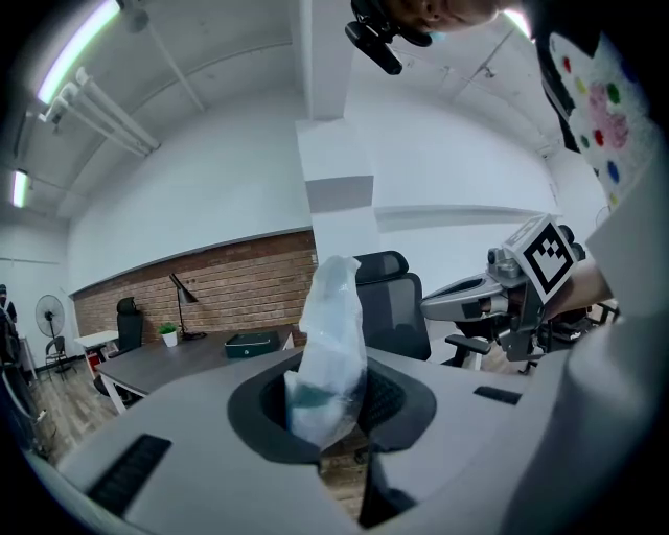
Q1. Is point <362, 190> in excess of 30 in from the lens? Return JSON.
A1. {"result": true}

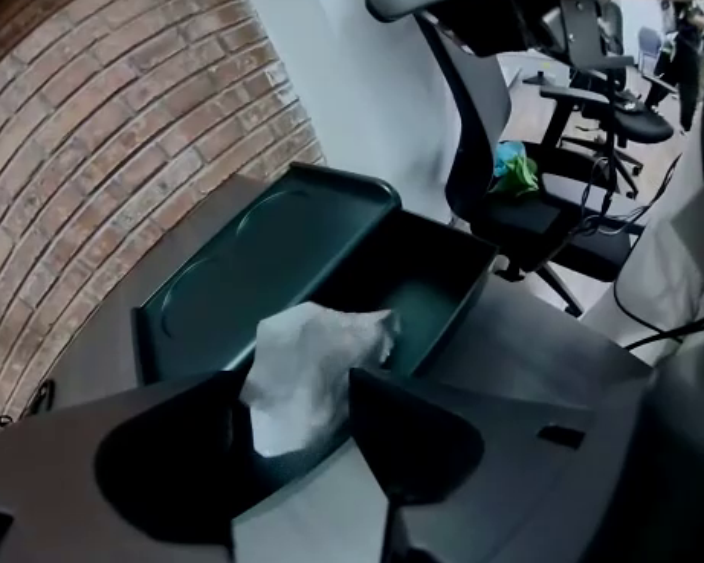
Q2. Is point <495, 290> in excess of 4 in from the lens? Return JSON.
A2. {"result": true}

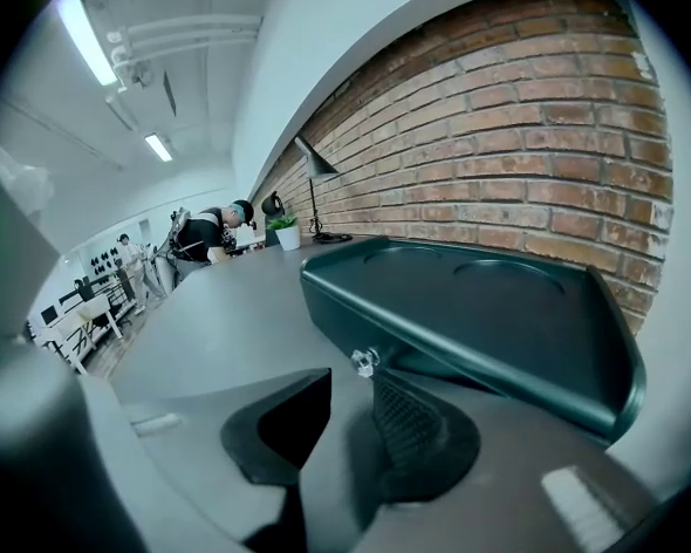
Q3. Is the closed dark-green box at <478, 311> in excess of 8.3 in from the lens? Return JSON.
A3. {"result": false}

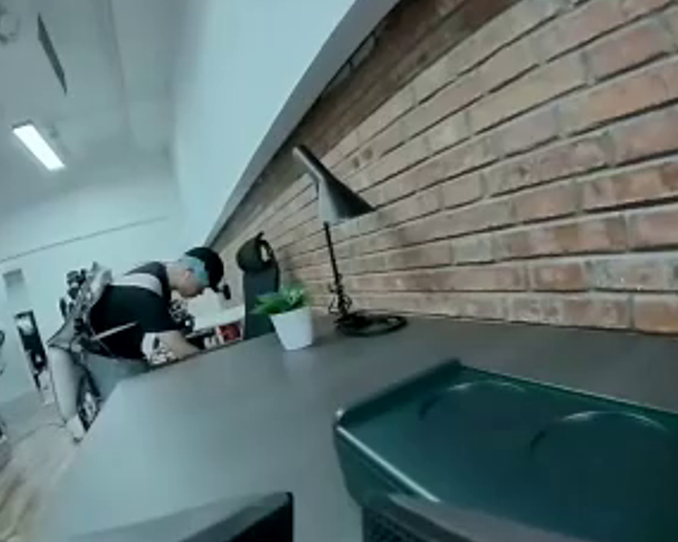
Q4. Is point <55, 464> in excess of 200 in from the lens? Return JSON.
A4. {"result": false}

